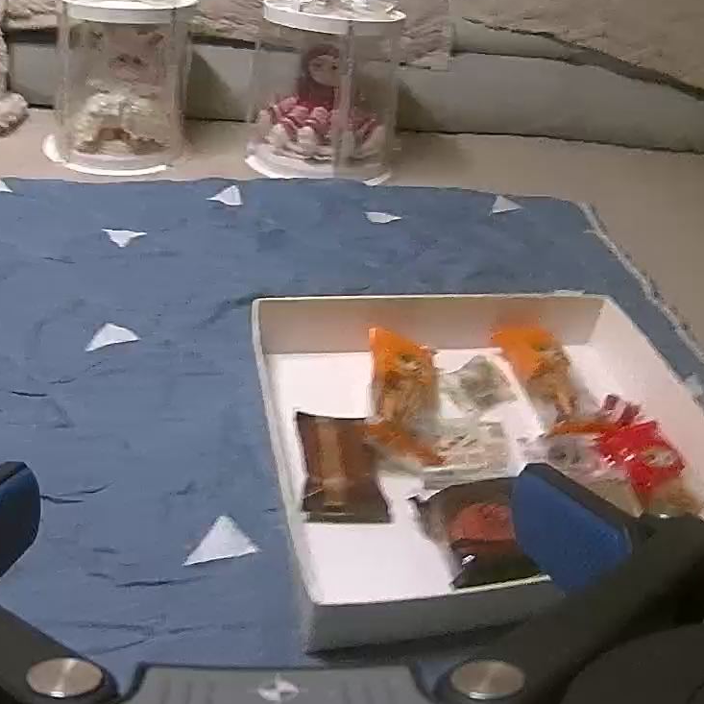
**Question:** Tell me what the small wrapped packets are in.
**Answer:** The packets are in a shallow white box.

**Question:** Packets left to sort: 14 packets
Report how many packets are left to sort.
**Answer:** There are 14 packets left to sort.

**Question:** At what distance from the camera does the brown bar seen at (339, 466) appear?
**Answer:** About 45.2 cm.

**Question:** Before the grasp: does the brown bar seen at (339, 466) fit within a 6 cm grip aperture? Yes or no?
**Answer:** Yes

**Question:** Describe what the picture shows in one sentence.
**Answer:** A gripper is over a blue cloth with white triangles, where a shallow white box holds several small wrapped packets, and two clear display cases with figures stand behind.

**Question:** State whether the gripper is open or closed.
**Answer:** It is open.

